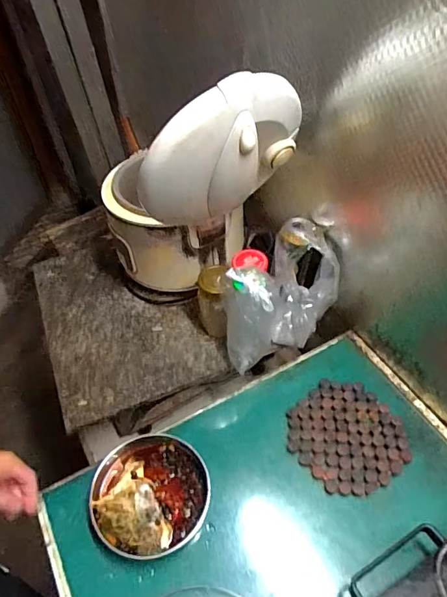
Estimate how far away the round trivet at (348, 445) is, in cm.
67.3
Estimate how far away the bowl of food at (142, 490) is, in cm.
61.0
